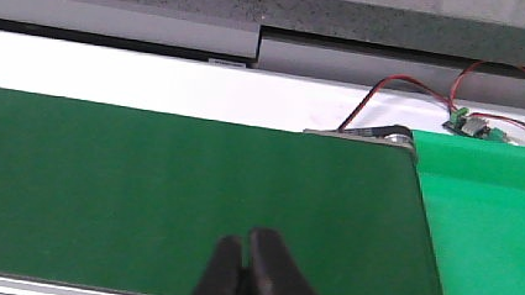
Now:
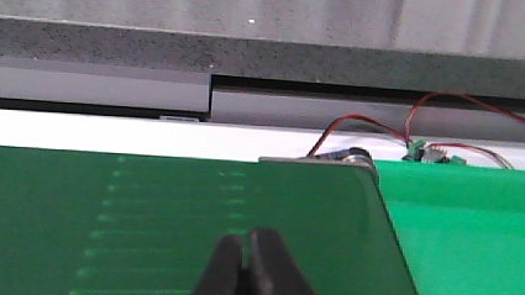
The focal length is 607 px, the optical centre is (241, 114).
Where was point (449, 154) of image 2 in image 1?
[490, 125]
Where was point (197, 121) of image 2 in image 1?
[244, 67]
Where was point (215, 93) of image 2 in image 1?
[264, 41]
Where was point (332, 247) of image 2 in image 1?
[367, 232]
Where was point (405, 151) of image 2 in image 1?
[447, 117]
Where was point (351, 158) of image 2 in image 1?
[392, 137]
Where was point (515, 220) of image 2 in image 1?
out of view
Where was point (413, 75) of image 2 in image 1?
[465, 43]
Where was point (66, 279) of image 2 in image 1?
[123, 244]
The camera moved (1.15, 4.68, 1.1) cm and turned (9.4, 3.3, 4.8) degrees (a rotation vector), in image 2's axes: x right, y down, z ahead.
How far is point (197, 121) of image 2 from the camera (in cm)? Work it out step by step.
Match in image 1: (244, 67)
Lens distortion: small
With the camera's turn undone = (244, 67) rotated by (-9.4, -3.3, -4.8) degrees = (209, 168)
Parallax in y = 168 - 121 = 47 px
Pixels from centre = 168 - 114 = 54 px
Depth = (focal length * move down - pixels from centre * move ahead) / parallax = (607 * 4.68 - 54 * 1.1) / 47 = (2840.76 - 59.4) / 47 = 2781.36 / 47 = 59.2 cm
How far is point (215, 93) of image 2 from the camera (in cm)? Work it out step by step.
Match in image 1: (264, 41)
Lens distortion: small
With the camera's turn undone = (264, 41) rotated by (-9.4, -3.3, -4.8) degrees = (227, 141)
Parallax in y = 141 - 93 = 48 px
Pixels from centre = 141 - 114 = 27 px
Depth = (focal length * move down - pixels from centre * move ahead) / parallax = (607 * 4.68 - 27 * 1.1) / 48 = (2840.76 - 29.7) / 48 = 2811.06 / 48 = 58.6 cm
